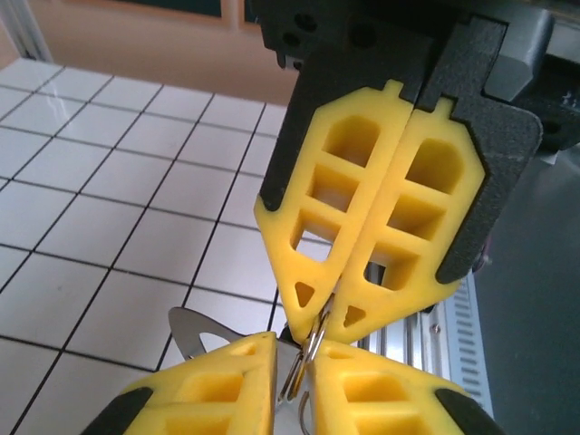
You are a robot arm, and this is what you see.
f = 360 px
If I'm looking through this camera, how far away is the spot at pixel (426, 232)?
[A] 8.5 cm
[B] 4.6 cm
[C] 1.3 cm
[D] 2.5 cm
A
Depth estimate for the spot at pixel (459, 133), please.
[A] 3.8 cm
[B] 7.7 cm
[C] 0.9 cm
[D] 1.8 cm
B
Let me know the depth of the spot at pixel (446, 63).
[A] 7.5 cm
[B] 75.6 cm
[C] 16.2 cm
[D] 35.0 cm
A
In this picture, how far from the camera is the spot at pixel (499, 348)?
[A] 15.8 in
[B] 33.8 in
A
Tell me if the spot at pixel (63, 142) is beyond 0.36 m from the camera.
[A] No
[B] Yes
B
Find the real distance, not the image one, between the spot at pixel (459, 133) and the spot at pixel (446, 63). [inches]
0.6 in
